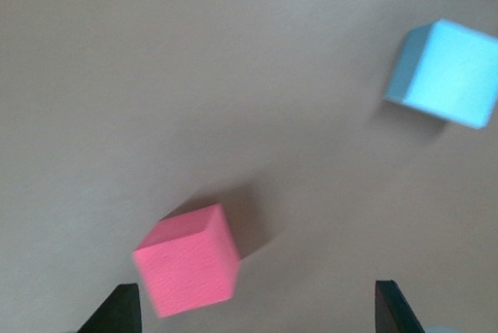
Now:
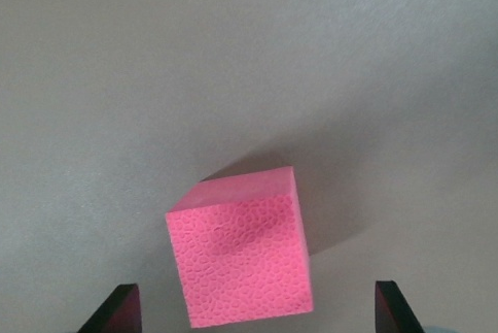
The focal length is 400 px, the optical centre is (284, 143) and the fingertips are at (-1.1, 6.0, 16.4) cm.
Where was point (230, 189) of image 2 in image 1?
[176, 227]
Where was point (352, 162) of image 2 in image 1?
[259, 195]
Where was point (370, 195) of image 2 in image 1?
[274, 216]
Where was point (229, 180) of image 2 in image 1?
[177, 220]
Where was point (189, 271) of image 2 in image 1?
[153, 283]
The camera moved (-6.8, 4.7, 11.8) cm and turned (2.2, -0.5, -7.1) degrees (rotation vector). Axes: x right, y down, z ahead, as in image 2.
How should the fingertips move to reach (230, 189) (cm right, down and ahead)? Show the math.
In image 1: (176, 227)
Lens distortion: small
Without the rotation = (176, 227) rotated by (-2.2, 0.5, 7.1) degrees = (168, 229)
Parallax in x = 168 - 230 = -62 px
Pixels from centre = 168 - 284 = -116 px
Depth = (focal length × move right - pixels from centre × move ahead) / parallax = (400 × (-6.8) - (-116) × 11.8) / (-62) = (-2720 - (-1368.8)) / (-62) = -1351.2 / (-62) = 21.8 cm
Right of the camera = (x - centre x) × depth / focal length = (230 - 284) × 21.8 / 400 = -2.9 cm
Down from the camera = (y - centre y) × depth / focal length = (189 - 143) × 21.8 / 400 = 2.5 cm
Offset = (right, down, depth) - fingertips = (-2.9, 2.5, 21.8) - (-1.1, 6.0, 16.4) = (-1.8, -3.5, 5.4) cm
Would the fingertips close on that exact spot? no
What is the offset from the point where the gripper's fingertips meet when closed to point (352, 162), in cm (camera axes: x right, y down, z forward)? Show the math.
In image 1: (259, 195)
Lens distortion: small
Without the rotation = (259, 195) rotated by (-2.2, 0.5, 7.1) degrees = (255, 207)
Parallax in x = 255 - 352 = -97 px
Pixels from centre = 255 - 284 = -29 px
Depth = (focal length × move right - pixels from centre × move ahead) / parallax = (400 × (-6.8) - (-29) × 11.8) / (-97) = (-2720 - (-342.2)) / (-97) = -2377.8 / (-97) = 24.5 cm
Right of the camera = (x - centre x) × depth / focal length = (352 - 284) × 24.5 / 400 = 4.2 cm
Down from the camera = (y - centre y) × depth / focal length = (162 - 143) × 24.5 / 400 = 1.2 cm
Offset = (right, down, depth) - fingertips = (4.2, 1.2, 24.5) - (-1.1, 6.0, 16.4) = (5.3, -4.8, 8.1) cm
Would the fingertips close on that exact spot? no
